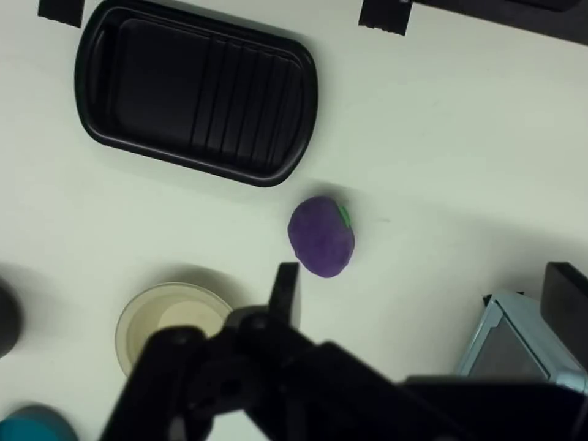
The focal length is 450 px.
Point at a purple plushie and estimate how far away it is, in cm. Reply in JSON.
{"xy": [319, 225], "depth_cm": 45.3}
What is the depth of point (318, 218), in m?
0.46
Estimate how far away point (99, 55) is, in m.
0.47
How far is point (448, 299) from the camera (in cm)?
52.2
